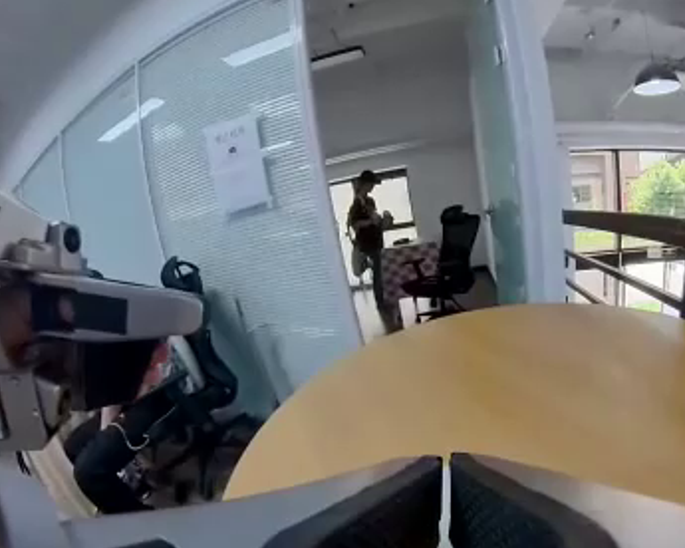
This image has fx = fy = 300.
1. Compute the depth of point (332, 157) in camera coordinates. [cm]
~416.1 cm.
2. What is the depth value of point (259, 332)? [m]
~1.727 m.
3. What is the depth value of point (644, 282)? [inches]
~25.3 in.
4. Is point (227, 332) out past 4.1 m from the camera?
No.
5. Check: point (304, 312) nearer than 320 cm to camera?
Yes.
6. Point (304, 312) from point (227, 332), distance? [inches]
~21.7 in.
